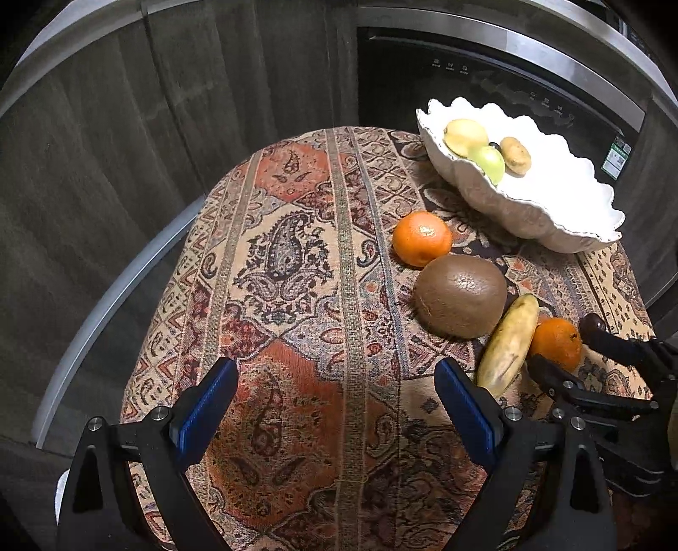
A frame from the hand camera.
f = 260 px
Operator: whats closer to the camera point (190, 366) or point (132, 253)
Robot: point (190, 366)
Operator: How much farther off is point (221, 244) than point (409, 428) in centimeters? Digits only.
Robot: 8.8
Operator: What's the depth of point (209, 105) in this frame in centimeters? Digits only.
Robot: 27.6
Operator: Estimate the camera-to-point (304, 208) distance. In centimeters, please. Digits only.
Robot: 24.7
